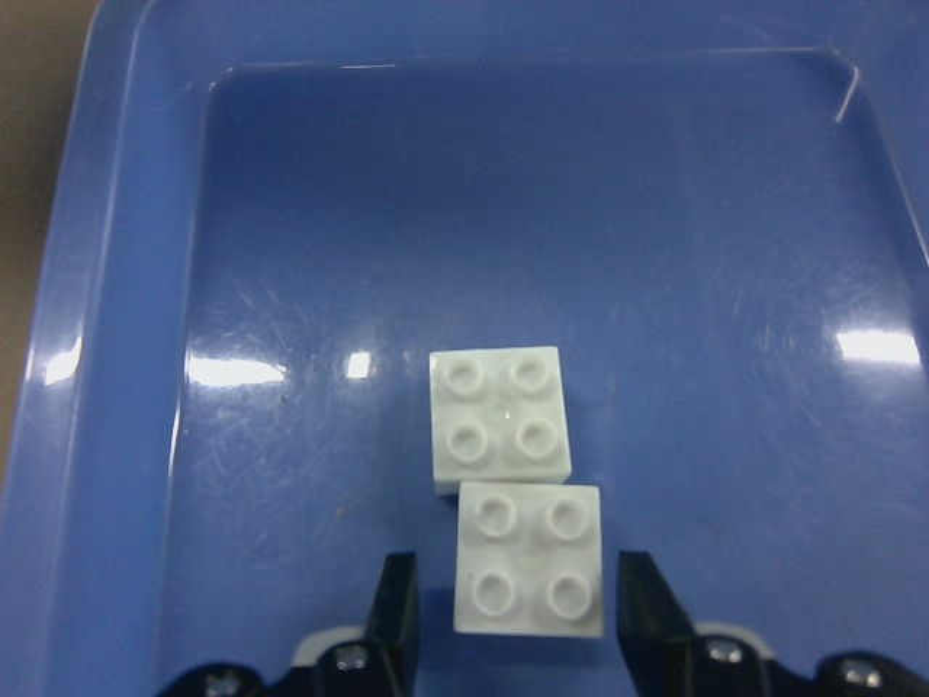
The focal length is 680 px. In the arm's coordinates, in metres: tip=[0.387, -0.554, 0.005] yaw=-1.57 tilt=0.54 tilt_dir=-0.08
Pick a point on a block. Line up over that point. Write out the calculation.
Block: pixel (530, 567)
Going straight down, the gripper lands at: (517, 591)
Offset right in the picture ≈ 0.001 m
Offset up in the picture ≈ 0.004 m
Picture right, in the arm's axes = (cos(yaw), sin(yaw)) = (cos(-1.57), sin(-1.57)) = (0.001, -1.000)
Picture up, in the arm's axes = (-sin(yaw), cos(yaw)) = (1.000, 0.001)
Move = offset right × picture right + offset up × picture up = 0.001 × (0.001, -1.000) + 0.004 × (1.000, 0.001) = (0.004, -0.001) m
Goal = tip + move = (0.387, -0.554) + (0.004, -0.001) = (0.391, -0.555) m
Distance to move = √(0.004² + (-0.001)²) = 0.004 m
Already lined up (within 0.02 m)? 0.004 < 0.02, so yes
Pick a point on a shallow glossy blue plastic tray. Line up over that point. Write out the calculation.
Shallow glossy blue plastic tray: pixel (675, 192)
Going straight down, the gripper lands at: (517, 591)
Offset right in the picture ≈ 0.054 m
Offset up in the picture ≈ 0.116 m
Picture right, in the arm's axes = (cos(yaw), sin(yaw)) = (cos(-1.57), sin(-1.57)) = (0.001, -1.000)
Picture up, in the arm's axes = (-sin(yaw), cos(yaw)) = (1.000, 0.001)
Move = offset right × picture right + offset up × picture up = 0.054 × (0.001, -1.000) + 0.116 × (1.000, 0.001) = (0.116, -0.054) m
Goal = tip + move = (0.387, -0.554) + (0.116, -0.054) = (0.503, -0.608) m
Distance to move = √(0.116² + (-0.054)²) = 0.128 m
Already lined up (within 0.02 m)? 0.128 ≥ 0.02, so no
